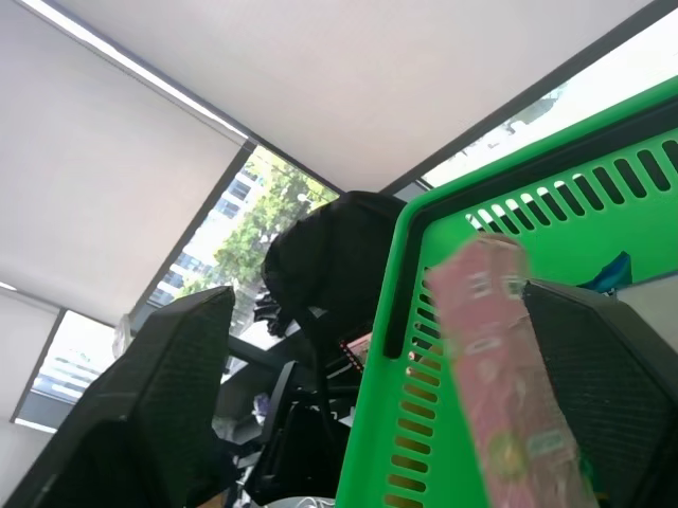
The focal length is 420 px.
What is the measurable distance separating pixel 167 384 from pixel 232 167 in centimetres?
110.4

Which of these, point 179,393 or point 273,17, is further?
point 273,17

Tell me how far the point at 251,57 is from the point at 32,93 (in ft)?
1.960

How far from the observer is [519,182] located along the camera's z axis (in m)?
0.331

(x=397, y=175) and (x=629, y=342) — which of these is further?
(x=397, y=175)

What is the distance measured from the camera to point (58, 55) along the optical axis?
3.064 ft

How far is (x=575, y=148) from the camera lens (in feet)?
0.959

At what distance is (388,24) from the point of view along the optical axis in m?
0.686

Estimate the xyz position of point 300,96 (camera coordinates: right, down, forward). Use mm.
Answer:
(-82, -329, 857)

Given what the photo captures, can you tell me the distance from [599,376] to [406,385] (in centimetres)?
27.1

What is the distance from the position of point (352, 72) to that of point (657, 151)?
0.607 m

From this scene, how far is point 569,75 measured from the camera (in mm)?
636

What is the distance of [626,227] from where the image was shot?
0.308 metres

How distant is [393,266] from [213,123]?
0.765 meters

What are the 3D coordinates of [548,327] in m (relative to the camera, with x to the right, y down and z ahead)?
(0.047, 0.016, 0.094)

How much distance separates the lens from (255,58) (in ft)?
2.683

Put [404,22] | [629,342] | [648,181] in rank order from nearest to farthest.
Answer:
[629,342] < [648,181] < [404,22]

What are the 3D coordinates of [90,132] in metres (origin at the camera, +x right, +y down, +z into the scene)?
(-0.643, -0.321, 1.067)

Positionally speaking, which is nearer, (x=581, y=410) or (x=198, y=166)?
(x=581, y=410)

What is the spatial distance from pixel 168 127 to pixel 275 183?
0.302m

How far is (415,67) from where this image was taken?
2.398 ft

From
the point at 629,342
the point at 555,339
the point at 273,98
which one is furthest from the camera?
the point at 273,98

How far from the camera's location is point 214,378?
8.8cm
